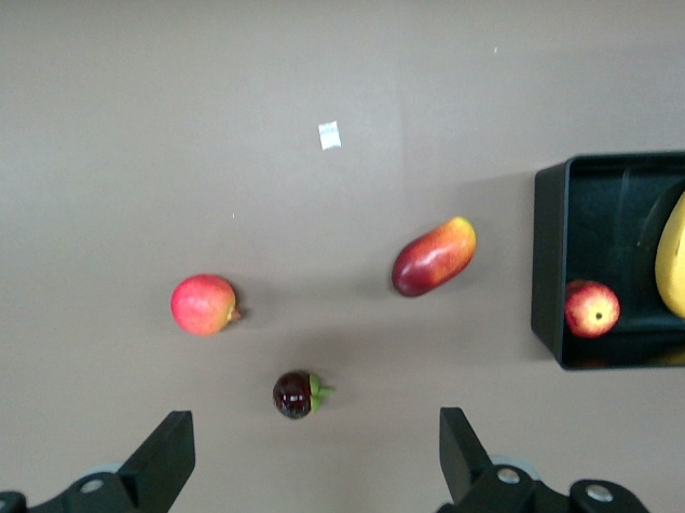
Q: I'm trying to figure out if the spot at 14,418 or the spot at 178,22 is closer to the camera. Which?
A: The spot at 178,22
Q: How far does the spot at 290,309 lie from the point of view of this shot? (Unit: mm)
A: 570 millimetres
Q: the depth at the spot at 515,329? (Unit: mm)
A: 568 millimetres
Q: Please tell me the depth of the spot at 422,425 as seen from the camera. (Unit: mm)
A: 592 millimetres
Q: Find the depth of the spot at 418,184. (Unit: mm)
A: 540 millimetres
